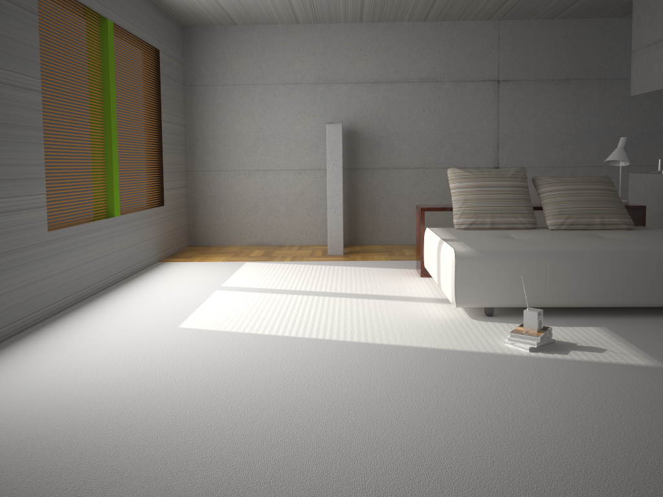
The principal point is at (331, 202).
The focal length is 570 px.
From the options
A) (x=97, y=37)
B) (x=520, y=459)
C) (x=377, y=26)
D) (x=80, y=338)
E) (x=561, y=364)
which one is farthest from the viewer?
(x=377, y=26)

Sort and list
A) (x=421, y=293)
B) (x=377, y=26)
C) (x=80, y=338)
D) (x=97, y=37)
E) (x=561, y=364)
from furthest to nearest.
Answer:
(x=377, y=26) → (x=97, y=37) → (x=421, y=293) → (x=80, y=338) → (x=561, y=364)

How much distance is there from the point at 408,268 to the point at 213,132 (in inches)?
141

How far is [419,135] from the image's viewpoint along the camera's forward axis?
26.6ft

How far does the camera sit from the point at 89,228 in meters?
5.12

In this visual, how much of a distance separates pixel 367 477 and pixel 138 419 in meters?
1.14

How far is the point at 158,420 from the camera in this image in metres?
2.63

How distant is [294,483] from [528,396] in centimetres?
135

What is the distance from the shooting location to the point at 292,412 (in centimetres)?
269

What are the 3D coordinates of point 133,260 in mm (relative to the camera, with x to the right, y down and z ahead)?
(-2133, 623, 6171)

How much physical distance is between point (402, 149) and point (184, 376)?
5577mm

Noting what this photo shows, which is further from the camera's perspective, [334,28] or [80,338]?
[334,28]

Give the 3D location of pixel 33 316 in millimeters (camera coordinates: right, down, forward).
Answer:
(-2191, 838, 4206)

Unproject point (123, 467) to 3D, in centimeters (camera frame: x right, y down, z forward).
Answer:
(-81, 103, 222)

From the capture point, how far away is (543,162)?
8099mm

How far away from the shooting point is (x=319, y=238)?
8.27 metres

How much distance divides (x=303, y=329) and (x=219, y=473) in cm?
189

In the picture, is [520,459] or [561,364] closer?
[520,459]

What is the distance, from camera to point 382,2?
7.03 metres

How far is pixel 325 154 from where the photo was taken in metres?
8.18

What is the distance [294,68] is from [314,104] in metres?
0.57

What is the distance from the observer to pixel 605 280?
4.20 metres
